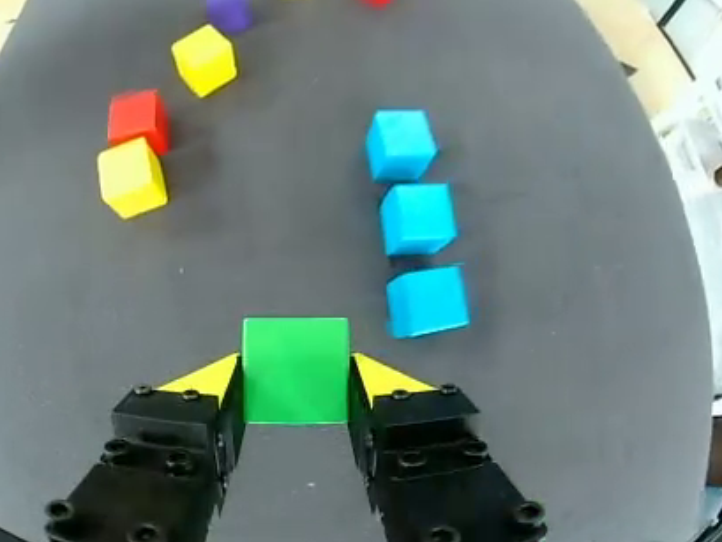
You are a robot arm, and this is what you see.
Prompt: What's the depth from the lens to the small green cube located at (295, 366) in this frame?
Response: about 10.8 centimeters

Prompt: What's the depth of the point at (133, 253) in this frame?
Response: about 18.2 centimeters

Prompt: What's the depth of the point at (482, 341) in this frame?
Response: about 20.9 centimeters

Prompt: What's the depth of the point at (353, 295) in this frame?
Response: about 20.2 centimeters

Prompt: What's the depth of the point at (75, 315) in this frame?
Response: about 16.8 centimeters

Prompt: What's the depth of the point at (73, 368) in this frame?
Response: about 16.1 centimeters

